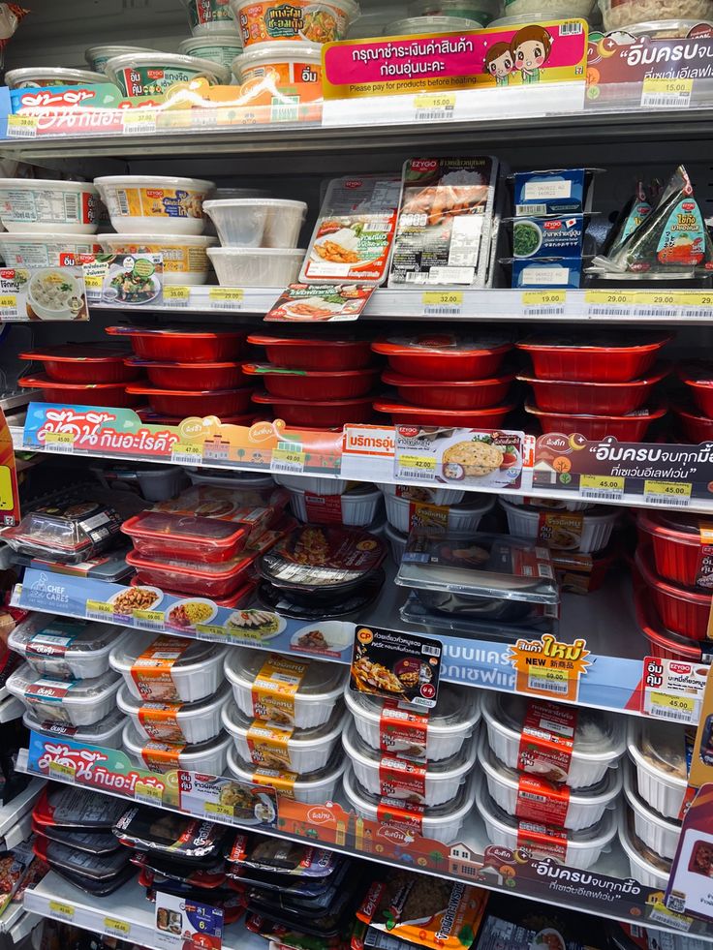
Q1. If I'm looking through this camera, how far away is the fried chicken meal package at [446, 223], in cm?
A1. 104.3

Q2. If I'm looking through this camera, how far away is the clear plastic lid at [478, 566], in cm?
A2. 114.0

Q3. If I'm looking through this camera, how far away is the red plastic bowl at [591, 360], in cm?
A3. 97.2

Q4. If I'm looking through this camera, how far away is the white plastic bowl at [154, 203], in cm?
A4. 111.4

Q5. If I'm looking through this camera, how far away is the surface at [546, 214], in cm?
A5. 98.0

